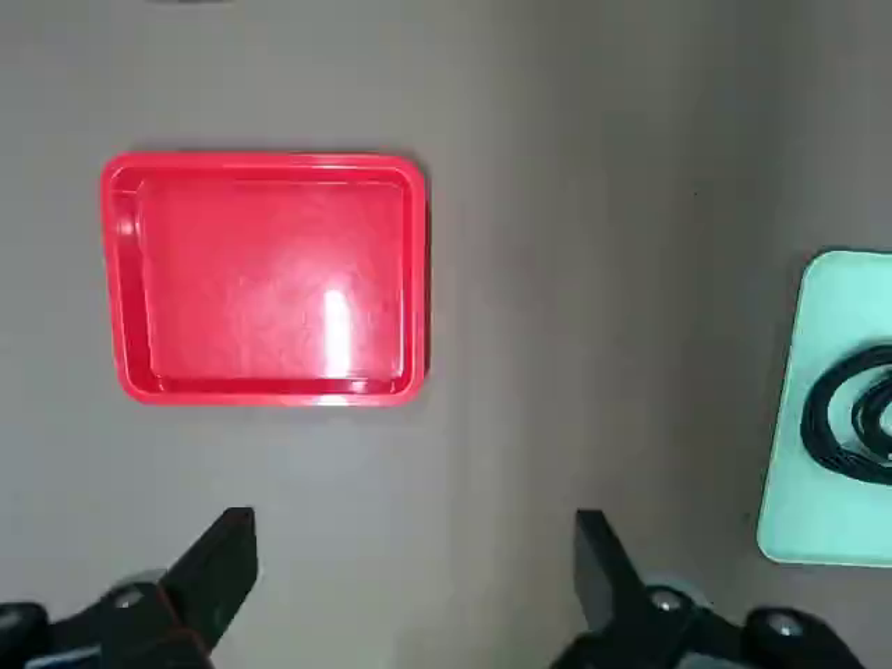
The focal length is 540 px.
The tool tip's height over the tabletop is 459 millimetres.
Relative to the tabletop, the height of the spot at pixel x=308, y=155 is 31 millimetres.
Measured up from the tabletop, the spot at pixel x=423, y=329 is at 24 millimetres.
